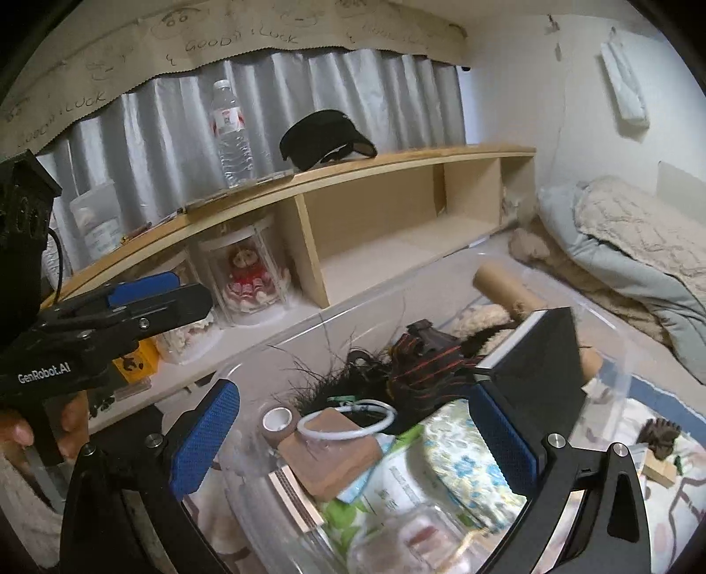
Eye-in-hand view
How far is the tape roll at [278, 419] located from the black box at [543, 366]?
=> approx. 9.3 inches
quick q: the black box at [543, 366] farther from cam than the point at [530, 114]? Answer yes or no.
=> no
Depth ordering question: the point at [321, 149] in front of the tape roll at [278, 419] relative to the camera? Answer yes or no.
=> no
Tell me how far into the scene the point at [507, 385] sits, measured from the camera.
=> approx. 6.8 inches
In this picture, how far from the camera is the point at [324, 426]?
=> approx. 8.2 inches
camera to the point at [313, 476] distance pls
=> approx. 6.5 inches
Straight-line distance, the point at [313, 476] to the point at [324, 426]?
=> approx. 1.9 inches
